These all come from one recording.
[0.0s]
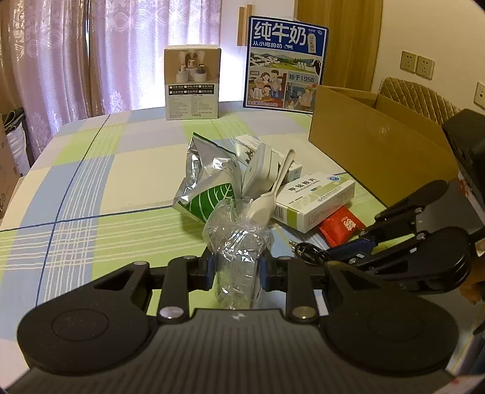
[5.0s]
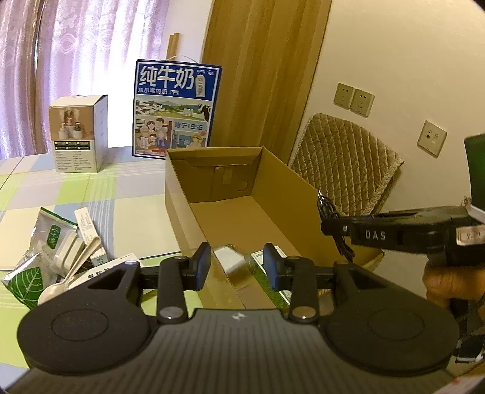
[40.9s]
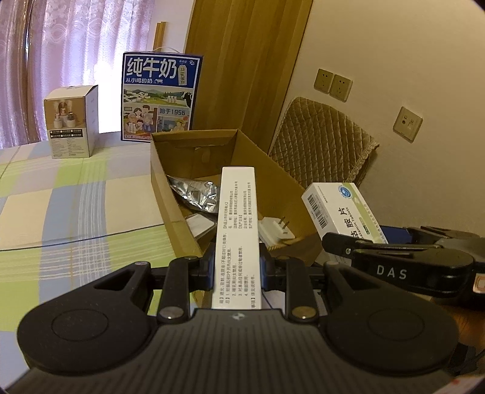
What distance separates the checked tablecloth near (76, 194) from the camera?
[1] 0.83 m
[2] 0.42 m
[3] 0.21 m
2
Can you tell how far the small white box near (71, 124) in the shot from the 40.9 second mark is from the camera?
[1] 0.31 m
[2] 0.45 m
2
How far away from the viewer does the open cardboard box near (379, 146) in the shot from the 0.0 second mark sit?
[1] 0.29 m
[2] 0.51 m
1
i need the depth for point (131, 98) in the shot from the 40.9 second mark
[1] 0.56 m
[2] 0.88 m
1
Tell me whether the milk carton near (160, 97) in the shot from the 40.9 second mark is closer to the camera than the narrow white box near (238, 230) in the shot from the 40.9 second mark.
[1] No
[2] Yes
1
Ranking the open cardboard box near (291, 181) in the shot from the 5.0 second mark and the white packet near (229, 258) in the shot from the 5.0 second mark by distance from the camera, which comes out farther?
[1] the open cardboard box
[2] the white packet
1
